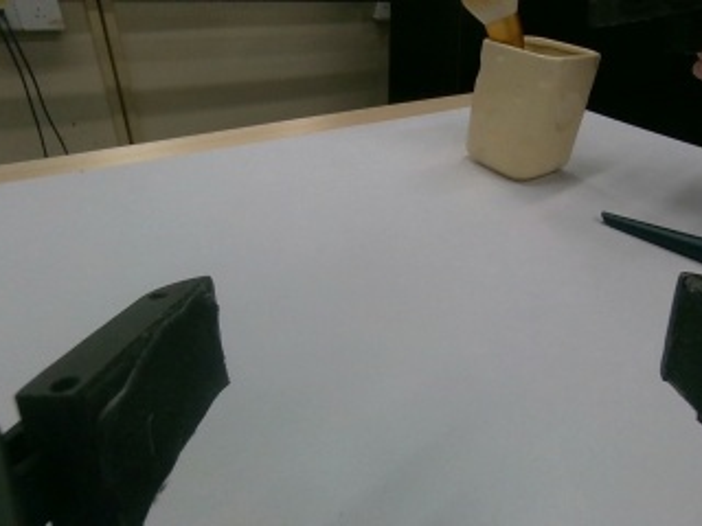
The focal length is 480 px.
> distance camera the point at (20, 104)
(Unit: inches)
about 48.9 inches
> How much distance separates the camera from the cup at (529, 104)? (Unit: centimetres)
about 38.0 centimetres
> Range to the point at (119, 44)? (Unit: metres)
about 1.320 metres
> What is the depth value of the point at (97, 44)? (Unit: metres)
about 1.284 metres
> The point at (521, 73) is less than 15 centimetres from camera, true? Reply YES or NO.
NO
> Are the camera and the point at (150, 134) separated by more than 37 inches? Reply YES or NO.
YES
